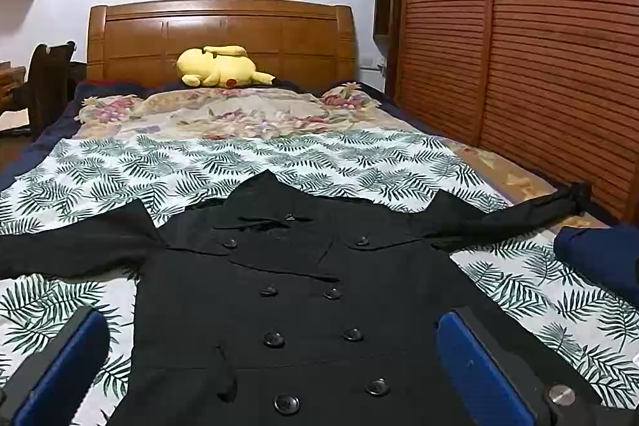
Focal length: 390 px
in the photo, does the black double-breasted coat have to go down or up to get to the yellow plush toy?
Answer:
up
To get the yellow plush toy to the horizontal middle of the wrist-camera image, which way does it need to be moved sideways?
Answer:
right
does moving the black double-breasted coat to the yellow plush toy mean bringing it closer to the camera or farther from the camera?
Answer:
farther
